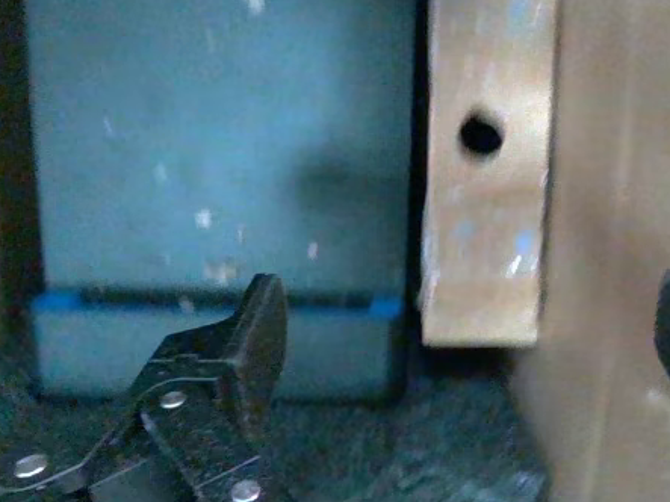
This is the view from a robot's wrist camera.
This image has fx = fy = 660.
The range from the camera to pixel (217,153) is 10 in.
Seen from the camera, pixel (135,124) lies at a depth of 10 in.
Along the camera's viewing axis, pixel (384,188) is 10 in out.
Measured point to point, pixel (295,24) and pixel (353,6) are 1 in apart.
A straight line from pixel (384,188) to pixel (342,56) would be 2 in long.
From the viewpoint of this photo, pixel (353,6) is 10 in away.
